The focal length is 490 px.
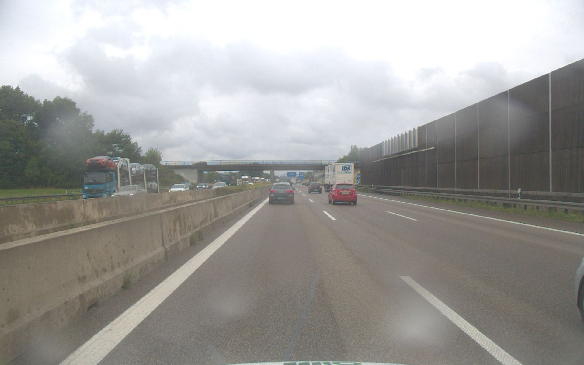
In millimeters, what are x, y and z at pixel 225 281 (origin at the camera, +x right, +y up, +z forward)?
(-1094, -1488, 7526)

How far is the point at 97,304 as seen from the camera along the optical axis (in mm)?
5833

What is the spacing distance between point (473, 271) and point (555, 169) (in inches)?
804

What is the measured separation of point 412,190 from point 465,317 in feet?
150

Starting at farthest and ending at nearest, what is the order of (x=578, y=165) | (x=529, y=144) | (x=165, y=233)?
(x=529, y=144) > (x=578, y=165) > (x=165, y=233)

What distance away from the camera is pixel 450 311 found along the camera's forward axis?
5.84m

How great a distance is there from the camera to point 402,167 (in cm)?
6048

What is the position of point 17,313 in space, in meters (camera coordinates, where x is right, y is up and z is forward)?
(-2.39, -1.09, 4.21)

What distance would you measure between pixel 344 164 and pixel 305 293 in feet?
196

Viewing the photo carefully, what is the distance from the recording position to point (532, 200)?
1031 inches

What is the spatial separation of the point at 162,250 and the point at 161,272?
2.79 feet

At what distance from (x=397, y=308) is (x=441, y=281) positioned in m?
1.92

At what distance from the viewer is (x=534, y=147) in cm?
2824

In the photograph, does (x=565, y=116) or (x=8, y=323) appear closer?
(x=8, y=323)

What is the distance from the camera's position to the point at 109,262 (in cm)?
649

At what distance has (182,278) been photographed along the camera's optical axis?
25.6 feet

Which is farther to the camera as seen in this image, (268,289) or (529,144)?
(529,144)

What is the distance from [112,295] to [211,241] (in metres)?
6.06

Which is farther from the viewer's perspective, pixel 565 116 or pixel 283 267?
pixel 565 116

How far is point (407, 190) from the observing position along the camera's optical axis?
52.9 metres

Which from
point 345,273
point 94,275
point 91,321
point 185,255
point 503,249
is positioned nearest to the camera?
point 91,321

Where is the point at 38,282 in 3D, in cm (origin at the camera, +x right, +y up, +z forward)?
(-243, -92, 463)

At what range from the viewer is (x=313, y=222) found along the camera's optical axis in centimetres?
1865
